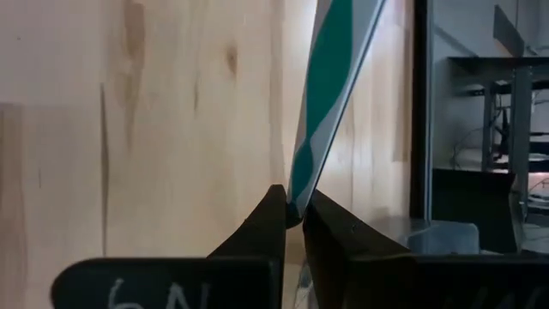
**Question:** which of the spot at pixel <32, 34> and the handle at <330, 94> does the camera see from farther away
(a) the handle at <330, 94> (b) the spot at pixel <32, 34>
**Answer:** b

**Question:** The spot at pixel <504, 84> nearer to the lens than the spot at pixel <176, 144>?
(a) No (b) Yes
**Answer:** a

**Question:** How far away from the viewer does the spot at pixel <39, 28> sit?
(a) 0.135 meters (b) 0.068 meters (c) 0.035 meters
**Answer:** a

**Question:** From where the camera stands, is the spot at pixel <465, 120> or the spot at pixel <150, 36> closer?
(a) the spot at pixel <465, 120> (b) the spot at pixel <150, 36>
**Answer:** b

